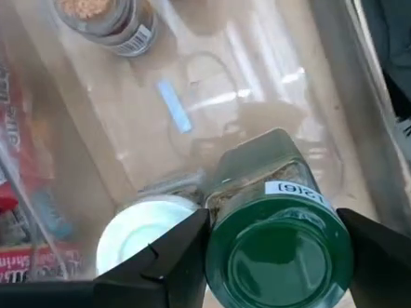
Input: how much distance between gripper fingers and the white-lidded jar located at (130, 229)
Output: It measures 5.5 centimetres.
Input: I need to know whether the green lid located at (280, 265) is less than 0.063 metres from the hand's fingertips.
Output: Yes.
